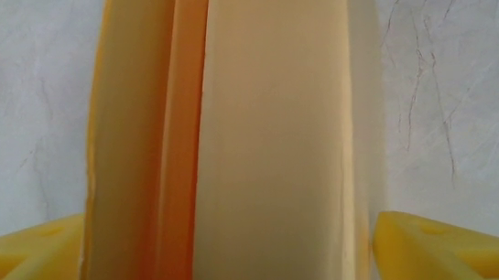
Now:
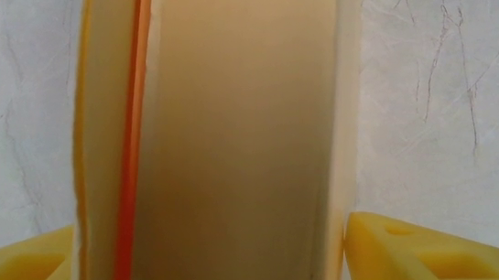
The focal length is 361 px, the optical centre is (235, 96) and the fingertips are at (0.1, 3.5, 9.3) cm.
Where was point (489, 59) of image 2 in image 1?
[460, 94]
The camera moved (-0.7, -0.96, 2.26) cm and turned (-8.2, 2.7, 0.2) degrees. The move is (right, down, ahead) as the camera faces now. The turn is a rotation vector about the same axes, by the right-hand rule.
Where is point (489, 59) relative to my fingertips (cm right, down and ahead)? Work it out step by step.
Match in image 1: (460, 94)
Lens distortion: small
With the camera's turn undone = (460, 94) rotated by (8.2, -2.7, -0.2) degrees = (439, 42)
Shift in x = 439 - 489 = -50 px
Pixels from centre = 439 - 235 = 204 px
Depth = (focal length · move right - pixels from centre · move ahead) / shift = (361 · (-0.7) - 204 · 2.26) / (-50) = (-252.7 - 461.04) / (-50) = -713.74 / (-50) = 14.3 cm
Right of the camera = (x - centre x) · depth / focal length = (489 - 235) · 14.3 / 361 = 10.1 cm
Down from the camera = (y - centre y) · depth / focal length = (59 - 96) · 14.3 / 361 = -1.5 cm
From the fingertips = (right, down, depth) - fingertips = (10.1, -1.5, 14.3) - (0.1, 3.5, 9.3) = (10.0, -5.0, 5.0) cm
Between the fingers? no
